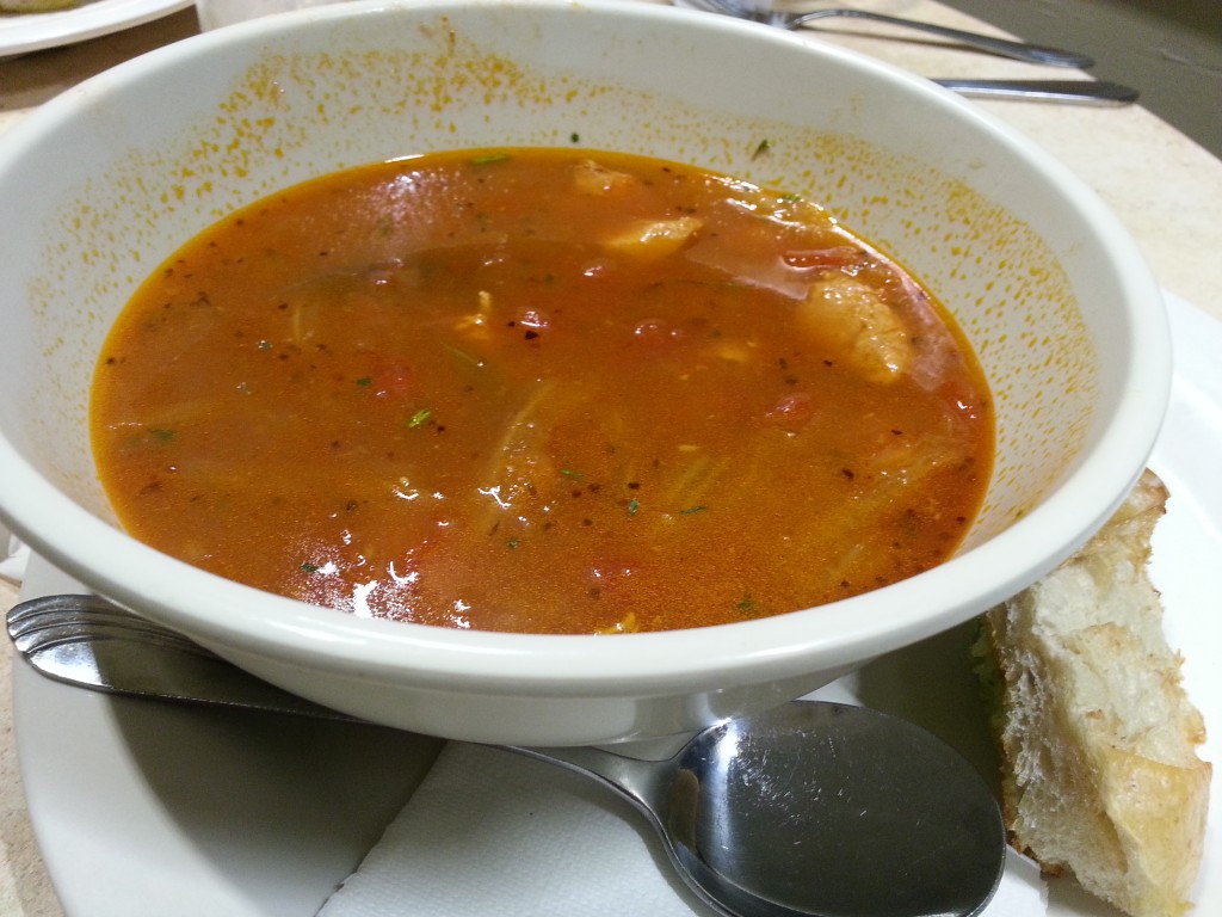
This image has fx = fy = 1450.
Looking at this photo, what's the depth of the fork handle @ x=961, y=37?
505 mm
